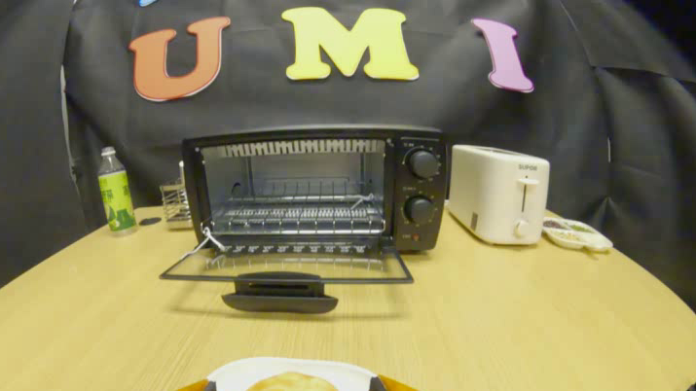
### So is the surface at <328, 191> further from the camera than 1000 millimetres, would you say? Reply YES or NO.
NO.

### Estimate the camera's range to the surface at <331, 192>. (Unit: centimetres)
61.5 centimetres.

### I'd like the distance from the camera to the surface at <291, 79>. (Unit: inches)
29.9 inches.

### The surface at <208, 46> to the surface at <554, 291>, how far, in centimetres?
97.7 centimetres.

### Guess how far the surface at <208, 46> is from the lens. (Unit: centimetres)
72.2 centimetres.

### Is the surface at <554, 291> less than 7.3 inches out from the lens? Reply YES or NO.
NO.

